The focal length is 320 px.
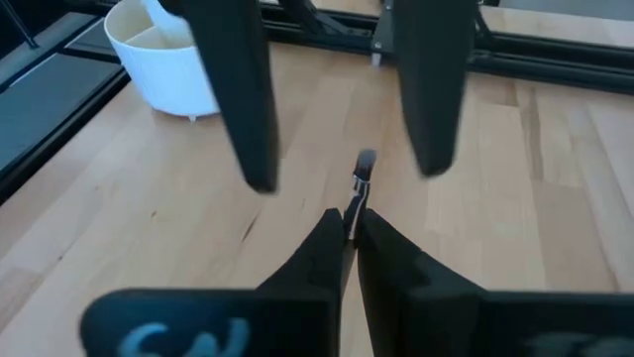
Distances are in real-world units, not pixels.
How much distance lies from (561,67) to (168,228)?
48.5 cm

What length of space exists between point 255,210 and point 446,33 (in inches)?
9.65

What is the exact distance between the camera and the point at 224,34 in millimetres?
61

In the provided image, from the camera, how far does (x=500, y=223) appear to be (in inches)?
10.93

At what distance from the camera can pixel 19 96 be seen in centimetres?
142.7

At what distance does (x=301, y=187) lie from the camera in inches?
11.82

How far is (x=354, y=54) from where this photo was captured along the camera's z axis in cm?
44.5

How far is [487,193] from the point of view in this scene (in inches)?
11.70

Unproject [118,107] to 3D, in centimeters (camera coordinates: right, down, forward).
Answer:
(-23.3, -8.3, 37.2)

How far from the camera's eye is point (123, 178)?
307 mm

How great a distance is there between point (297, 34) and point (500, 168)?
309 millimetres

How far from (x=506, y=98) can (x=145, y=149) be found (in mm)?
416

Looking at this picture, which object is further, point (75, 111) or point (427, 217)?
point (75, 111)

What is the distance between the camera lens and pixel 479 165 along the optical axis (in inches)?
12.55

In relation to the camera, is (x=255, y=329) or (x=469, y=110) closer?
(x=255, y=329)

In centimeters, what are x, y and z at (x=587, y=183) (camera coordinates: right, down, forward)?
(25.9, 0.5, 30.5)

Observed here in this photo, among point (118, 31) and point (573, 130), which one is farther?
point (573, 130)
